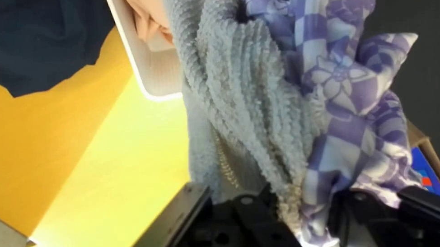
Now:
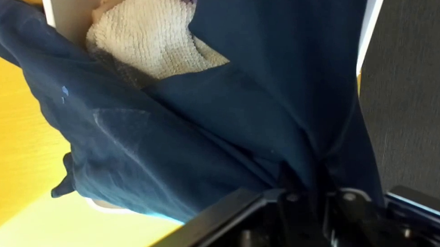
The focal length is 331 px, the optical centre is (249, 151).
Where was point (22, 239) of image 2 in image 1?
[93, 185]
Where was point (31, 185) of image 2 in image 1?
[88, 128]
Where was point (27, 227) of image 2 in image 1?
[95, 173]
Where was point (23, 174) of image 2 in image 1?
[79, 119]
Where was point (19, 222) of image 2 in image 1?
[86, 169]
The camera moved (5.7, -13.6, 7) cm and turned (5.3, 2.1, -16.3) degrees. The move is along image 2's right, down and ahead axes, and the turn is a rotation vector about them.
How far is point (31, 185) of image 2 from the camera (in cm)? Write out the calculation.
Same point in image 1: (88, 128)
Lens distortion: small
Corrected for the turn = (88, 128) rotated by (-5.3, -2.1, 16.3) degrees = (83, 112)
Disparity in y = 112 - 185 = -73 px
Pixels from centre = 112 - 151 = -39 px
Depth = (focal length * move down - pixels from centre * move ahead) / disparity = (331 * (-13.6) - (-39) * 7) / (-73) = (-4501.6 - (-273)) / (-73) = -4228.6 / (-73) = 57.9 cm
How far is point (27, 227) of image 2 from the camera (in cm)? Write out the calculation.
Same point in image 1: (95, 173)
Lens distortion: small
Corrected for the turn = (95, 173) rotated by (-5.3, -2.1, 16.3) degrees = (75, 157)
Disparity in y = 157 - 227 = -70 px
Pixels from centre = 157 - 151 = 6 px
Depth = (focal length * move down - pixels from centre * move ahead) / disparity = (331 * (-13.6) - 6 * 7) / (-70) = (-4501.6 - 42) / (-70) = -4543.6 / (-70) = 64.9 cm
